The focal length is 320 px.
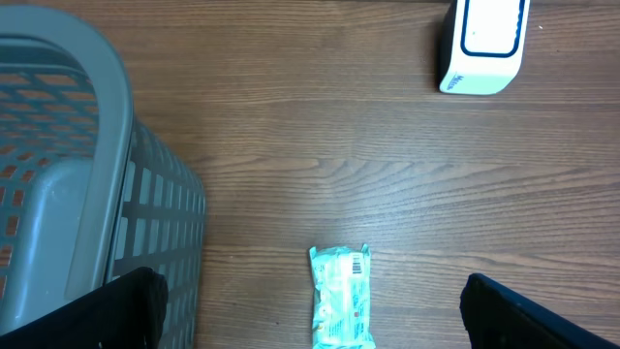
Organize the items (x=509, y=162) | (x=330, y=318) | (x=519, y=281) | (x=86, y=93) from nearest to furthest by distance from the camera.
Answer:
(x=86, y=93) → (x=330, y=318) → (x=519, y=281) → (x=509, y=162)

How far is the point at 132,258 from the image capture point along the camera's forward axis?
0.202m

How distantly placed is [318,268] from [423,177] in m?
0.188

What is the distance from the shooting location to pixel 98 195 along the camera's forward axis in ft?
0.497

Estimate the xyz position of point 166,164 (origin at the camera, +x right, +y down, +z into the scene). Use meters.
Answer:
(-0.121, -0.010, 0.260)

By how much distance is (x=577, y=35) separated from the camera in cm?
46.9

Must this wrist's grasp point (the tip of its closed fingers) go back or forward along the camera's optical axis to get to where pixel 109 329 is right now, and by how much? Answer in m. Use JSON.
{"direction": "back", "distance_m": 0.021}

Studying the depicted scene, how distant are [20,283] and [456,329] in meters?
0.558

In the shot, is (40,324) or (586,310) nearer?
(40,324)

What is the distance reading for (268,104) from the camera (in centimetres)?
45.6

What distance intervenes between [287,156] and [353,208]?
116mm

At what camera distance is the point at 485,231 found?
1.375ft

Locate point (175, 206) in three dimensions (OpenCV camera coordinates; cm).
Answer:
(-12.4, 2.8, 28.6)

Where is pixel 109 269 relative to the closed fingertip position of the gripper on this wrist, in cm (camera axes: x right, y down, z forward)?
(-9.9, 1.3, 5.9)

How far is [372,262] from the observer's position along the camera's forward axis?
1.358 ft

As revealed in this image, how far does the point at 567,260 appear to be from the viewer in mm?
411

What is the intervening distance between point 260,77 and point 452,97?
0.282 m

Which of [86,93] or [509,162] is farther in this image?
[509,162]

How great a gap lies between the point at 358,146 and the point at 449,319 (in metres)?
0.254

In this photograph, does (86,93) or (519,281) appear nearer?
(86,93)

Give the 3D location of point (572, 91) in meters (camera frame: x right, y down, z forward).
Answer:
(0.379, -0.123, 0.453)

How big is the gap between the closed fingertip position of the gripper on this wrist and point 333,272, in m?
0.309

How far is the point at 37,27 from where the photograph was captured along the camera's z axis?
0.168 metres

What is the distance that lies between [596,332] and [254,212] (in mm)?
463

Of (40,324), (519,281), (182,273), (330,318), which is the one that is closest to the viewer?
(40,324)

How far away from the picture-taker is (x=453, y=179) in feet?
1.417

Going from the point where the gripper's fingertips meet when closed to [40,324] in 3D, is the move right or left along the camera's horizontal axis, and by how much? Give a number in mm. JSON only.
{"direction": "left", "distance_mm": 52}
